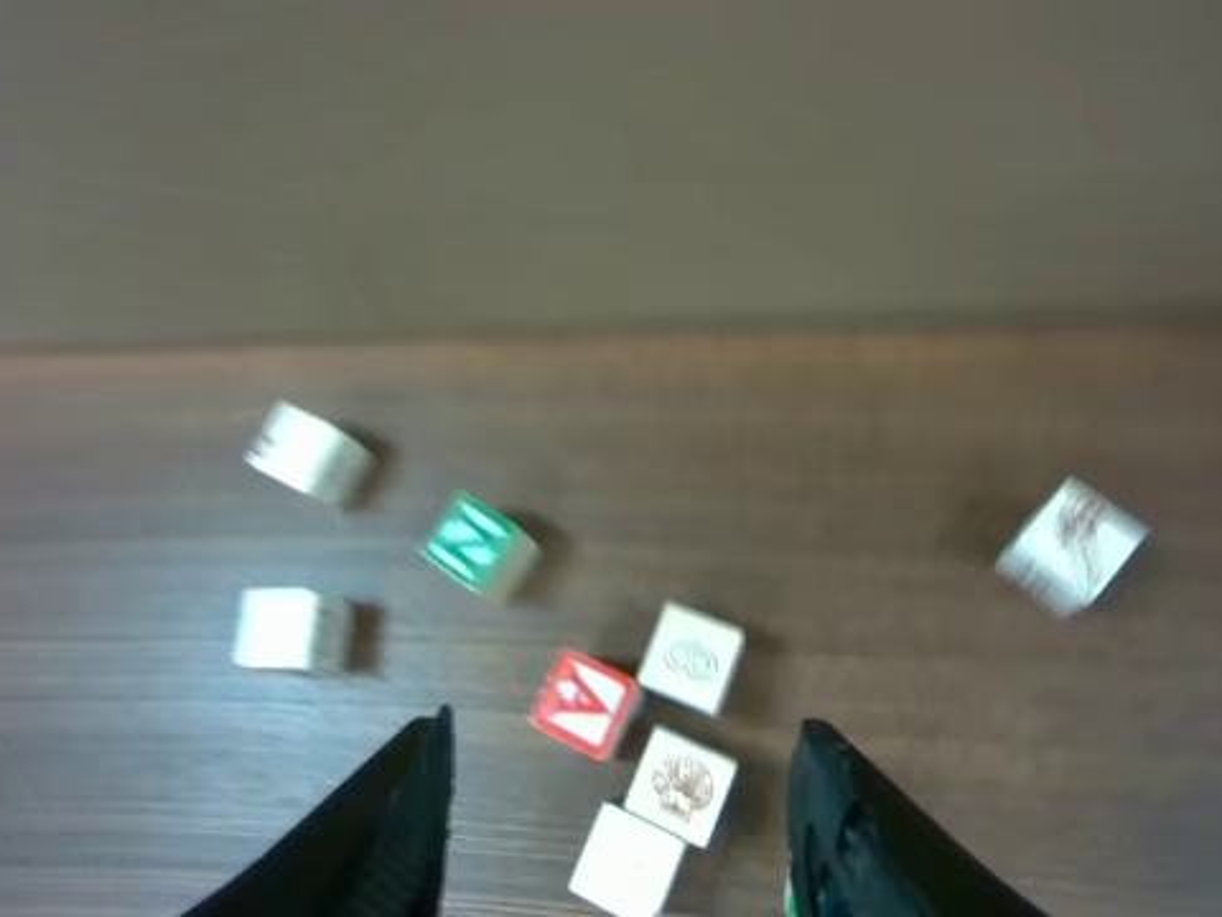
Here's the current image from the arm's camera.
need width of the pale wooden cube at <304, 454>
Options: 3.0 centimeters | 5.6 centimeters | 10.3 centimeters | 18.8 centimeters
3.0 centimeters
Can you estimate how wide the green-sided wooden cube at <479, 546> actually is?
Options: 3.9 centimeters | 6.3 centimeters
3.9 centimeters
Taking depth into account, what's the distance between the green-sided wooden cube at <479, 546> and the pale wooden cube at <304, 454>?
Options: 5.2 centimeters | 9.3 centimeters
9.3 centimeters
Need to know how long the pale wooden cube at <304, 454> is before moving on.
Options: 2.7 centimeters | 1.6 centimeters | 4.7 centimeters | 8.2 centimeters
4.7 centimeters
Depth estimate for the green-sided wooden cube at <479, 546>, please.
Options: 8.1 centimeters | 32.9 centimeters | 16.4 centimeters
32.9 centimeters
